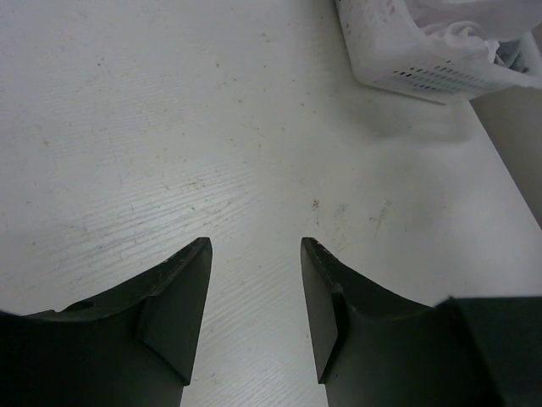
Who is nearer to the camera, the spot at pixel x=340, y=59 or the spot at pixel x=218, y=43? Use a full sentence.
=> Between the spot at pixel x=340, y=59 and the spot at pixel x=218, y=43, the lens is nearest to the spot at pixel x=218, y=43.
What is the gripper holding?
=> Nothing
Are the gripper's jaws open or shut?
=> The gripper's jaws are open.
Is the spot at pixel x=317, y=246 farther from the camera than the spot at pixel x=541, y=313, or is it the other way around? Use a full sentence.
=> Depth comparison of the spot at pixel x=317, y=246 and the spot at pixel x=541, y=313: the farther is the spot at pixel x=317, y=246.
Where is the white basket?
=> The white basket is on the white surface.
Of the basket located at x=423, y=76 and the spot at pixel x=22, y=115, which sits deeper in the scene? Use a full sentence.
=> Given the basket located at x=423, y=76 and the spot at pixel x=22, y=115, the farther one from the lens is the basket located at x=423, y=76.
